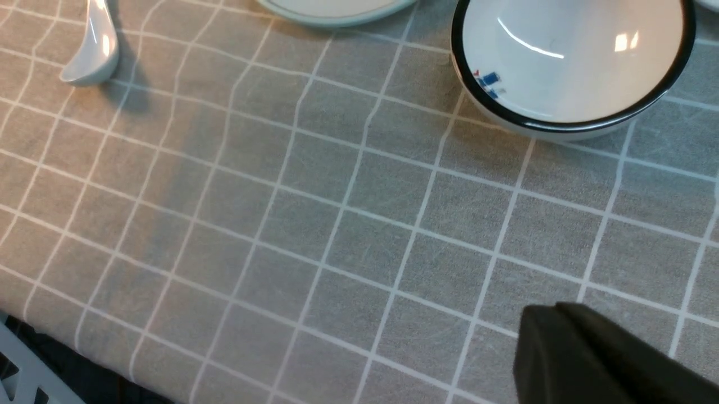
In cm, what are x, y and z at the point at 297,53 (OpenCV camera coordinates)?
(-5.0, -10.9, 35.1)

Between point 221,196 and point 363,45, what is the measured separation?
13.9 cm

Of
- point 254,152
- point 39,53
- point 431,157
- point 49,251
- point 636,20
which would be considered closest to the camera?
point 636,20

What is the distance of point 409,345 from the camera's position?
0.29 metres

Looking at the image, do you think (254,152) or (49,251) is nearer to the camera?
(254,152)

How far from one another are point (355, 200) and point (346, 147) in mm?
36

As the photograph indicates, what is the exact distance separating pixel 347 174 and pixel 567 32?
0.15m

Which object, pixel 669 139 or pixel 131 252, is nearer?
pixel 669 139

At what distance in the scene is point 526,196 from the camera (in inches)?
11.55

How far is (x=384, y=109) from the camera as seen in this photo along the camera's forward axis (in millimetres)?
326

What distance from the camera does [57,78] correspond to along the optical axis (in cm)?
40.2

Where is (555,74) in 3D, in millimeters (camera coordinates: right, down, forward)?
(101, -75, 278)

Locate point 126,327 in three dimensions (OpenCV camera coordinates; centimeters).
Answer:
(-16.1, 7.7, 33.9)

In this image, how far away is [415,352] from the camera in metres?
0.29

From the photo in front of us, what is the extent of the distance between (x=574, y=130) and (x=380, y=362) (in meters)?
0.16

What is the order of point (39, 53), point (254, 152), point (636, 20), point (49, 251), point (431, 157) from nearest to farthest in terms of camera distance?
point (636, 20) < point (431, 157) < point (254, 152) < point (49, 251) < point (39, 53)

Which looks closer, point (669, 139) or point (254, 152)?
point (669, 139)

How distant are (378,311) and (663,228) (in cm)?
16.1

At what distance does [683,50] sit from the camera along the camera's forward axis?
23.8cm

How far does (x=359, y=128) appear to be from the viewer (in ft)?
1.07

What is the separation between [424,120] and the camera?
31.8 centimetres

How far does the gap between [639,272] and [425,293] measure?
0.11 m

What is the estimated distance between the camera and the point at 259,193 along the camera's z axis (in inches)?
13.22
